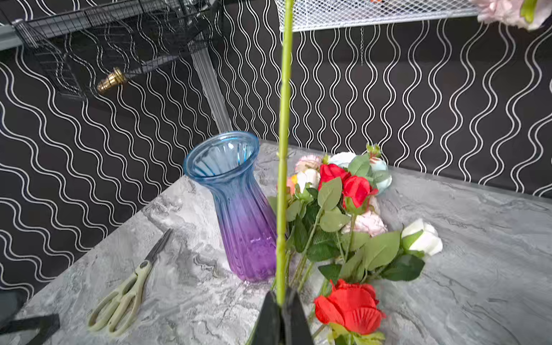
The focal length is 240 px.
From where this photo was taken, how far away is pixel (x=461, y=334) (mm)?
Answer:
303
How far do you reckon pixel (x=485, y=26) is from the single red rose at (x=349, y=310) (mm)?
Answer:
447
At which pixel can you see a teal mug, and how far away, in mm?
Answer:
not in frame
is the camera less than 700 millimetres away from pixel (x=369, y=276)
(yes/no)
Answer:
yes
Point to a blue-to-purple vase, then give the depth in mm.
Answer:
(x=241, y=211), 331 millimetres
